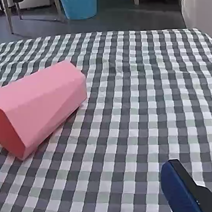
I want to know how far point x=123, y=166 is from the camera. Answer: From where the picture was taken, point x=123, y=166 is about 196 millimetres away.
the camera and point x=147, y=208 less than 220 millimetres apart? True or false? Answer: true
Estimate, in the real 3D scene, the distance from point x=6, y=60 to point x=209, y=95. Answer: The vector from point x=6, y=60 to point x=209, y=95 has a length of 312 millimetres.
Point x=209, y=95 — depth? Answer: Point x=209, y=95 lies at roughly 254 millimetres from the camera.
